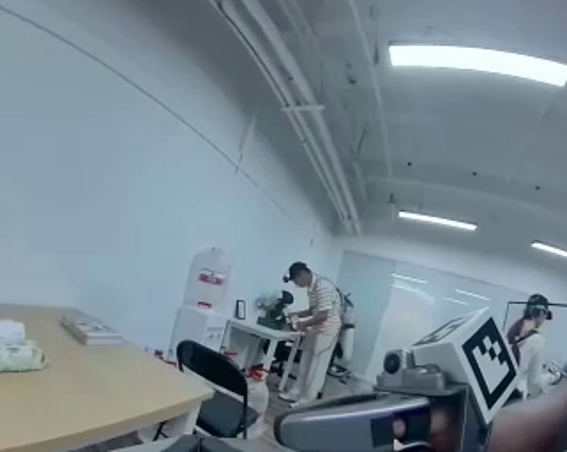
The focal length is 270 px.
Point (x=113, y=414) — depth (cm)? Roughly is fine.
39 centimeters
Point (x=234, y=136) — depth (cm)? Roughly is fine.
247 centimeters
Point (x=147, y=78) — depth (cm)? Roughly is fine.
158 centimeters
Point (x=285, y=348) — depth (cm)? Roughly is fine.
316 centimeters
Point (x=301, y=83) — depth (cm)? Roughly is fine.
225 centimeters
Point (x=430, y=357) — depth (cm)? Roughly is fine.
20 centimeters
